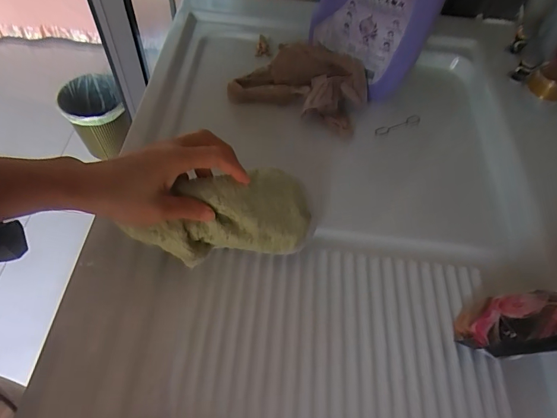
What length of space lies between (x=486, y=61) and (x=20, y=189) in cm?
69.1

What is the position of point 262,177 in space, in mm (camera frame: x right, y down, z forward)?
(-16, -31, 390)

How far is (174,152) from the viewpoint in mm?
327

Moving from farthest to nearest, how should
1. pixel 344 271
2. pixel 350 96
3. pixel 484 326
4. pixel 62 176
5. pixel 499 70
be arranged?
1. pixel 499 70
2. pixel 350 96
3. pixel 344 271
4. pixel 484 326
5. pixel 62 176

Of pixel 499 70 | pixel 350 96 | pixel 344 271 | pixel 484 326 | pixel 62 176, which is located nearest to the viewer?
pixel 62 176

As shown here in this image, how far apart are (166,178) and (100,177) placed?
51mm

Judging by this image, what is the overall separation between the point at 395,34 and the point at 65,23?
1914 mm

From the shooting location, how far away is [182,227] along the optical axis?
35.6cm

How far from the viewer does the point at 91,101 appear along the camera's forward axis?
5.221 feet

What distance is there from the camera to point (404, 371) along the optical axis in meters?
0.418

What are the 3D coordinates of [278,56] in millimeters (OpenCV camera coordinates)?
(0, -225, 571)

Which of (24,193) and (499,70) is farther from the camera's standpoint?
(499,70)

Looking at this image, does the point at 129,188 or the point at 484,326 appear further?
the point at 484,326

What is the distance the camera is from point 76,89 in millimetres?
1549

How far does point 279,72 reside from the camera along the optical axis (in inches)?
22.57

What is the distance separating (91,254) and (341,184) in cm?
42.5

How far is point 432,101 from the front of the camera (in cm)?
56.5

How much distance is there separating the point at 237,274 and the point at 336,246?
0.391ft

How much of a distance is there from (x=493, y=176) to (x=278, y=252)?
1.917 ft

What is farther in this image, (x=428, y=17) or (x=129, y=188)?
(x=428, y=17)

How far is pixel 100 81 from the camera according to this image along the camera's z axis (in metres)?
1.496

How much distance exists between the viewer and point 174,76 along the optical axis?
868 millimetres

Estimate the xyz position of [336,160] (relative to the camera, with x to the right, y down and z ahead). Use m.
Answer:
(0.095, -0.079, 0.627)
